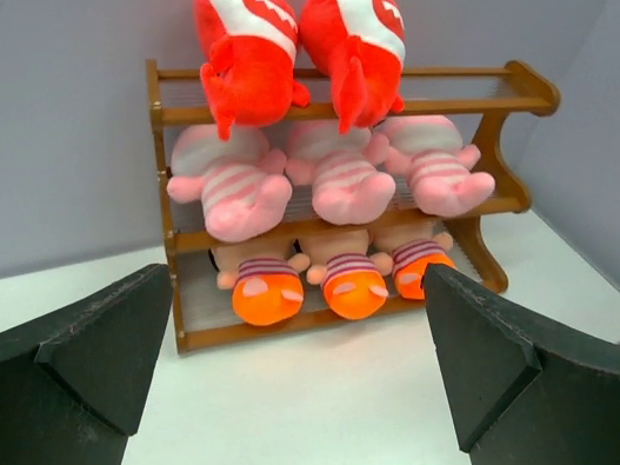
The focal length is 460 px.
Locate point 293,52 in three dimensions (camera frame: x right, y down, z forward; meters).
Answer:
(-0.017, -0.185, 0.468)

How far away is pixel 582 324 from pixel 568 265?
0.131 m

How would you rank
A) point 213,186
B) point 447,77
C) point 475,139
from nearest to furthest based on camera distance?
1. point 213,186
2. point 447,77
3. point 475,139

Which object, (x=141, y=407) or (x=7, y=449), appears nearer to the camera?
(x=7, y=449)

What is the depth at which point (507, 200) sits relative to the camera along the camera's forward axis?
25.22 inches

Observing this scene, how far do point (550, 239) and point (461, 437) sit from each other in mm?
835

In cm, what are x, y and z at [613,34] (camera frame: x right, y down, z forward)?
(49.9, -32.5, 73.4)

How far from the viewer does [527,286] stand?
74.9cm

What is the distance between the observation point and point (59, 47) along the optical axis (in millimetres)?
466

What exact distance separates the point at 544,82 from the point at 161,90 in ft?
1.553

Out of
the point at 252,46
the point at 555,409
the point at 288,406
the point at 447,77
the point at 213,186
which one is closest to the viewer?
the point at 555,409

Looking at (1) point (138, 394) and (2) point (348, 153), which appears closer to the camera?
(1) point (138, 394)

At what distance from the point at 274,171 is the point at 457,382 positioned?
1.441 feet

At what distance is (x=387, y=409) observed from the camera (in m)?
0.568

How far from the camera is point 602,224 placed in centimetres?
81.9

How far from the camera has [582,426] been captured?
0.063 metres

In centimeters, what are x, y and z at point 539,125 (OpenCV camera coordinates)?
(45.7, -21.3, 90.0)

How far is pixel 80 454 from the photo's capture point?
94 millimetres

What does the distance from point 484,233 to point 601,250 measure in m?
0.221

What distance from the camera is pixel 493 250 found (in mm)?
801

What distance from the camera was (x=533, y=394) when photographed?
3.05 inches

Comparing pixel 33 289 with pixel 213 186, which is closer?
pixel 213 186

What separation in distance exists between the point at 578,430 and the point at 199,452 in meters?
0.512
